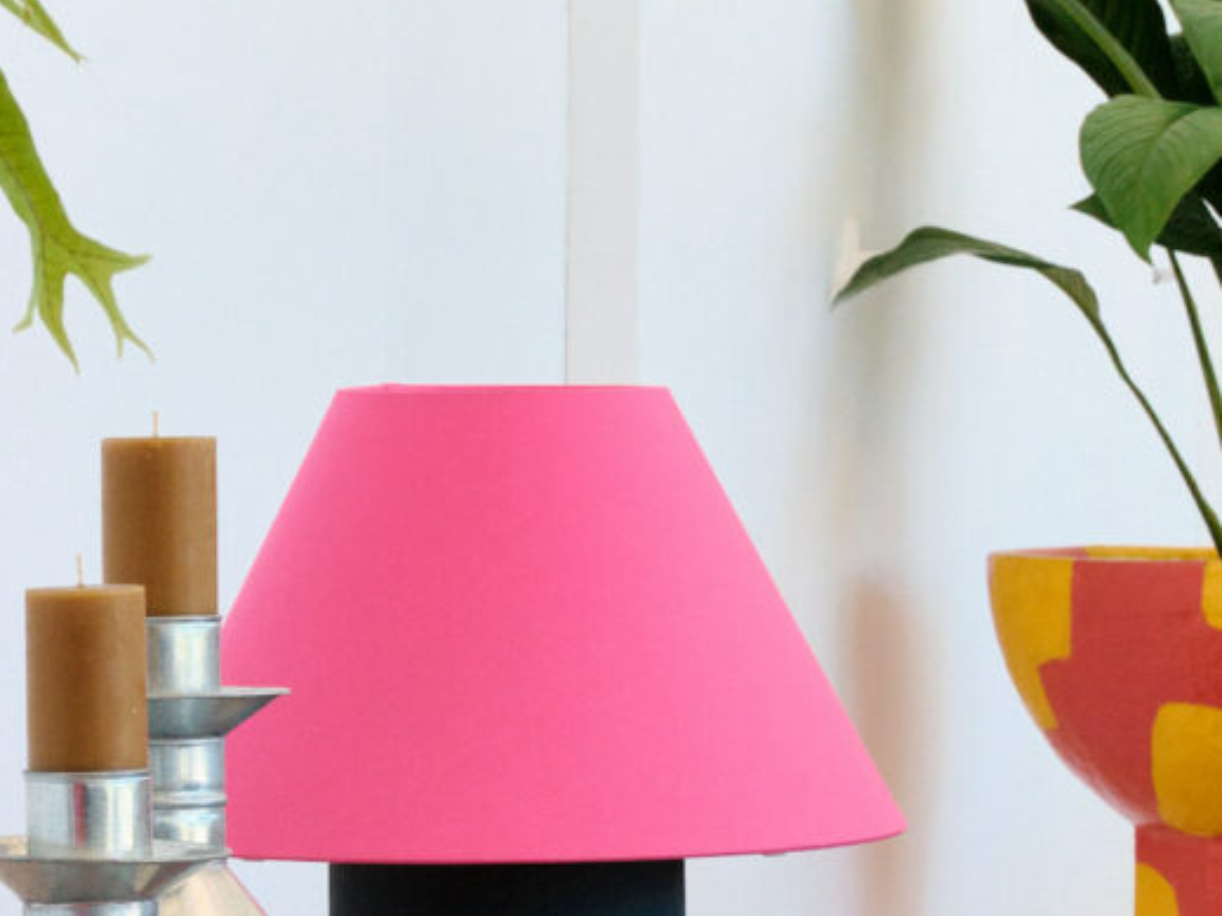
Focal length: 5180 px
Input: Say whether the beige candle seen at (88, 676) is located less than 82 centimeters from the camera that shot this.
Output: no
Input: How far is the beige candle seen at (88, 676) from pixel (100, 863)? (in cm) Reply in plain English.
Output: The distance is about 7 centimeters.
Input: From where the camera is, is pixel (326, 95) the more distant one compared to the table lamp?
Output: yes
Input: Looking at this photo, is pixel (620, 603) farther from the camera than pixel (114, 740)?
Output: yes
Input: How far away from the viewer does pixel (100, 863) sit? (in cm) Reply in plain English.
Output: About 191 centimeters.
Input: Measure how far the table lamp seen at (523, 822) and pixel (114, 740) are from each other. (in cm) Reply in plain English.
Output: Around 36 centimeters, point to point.
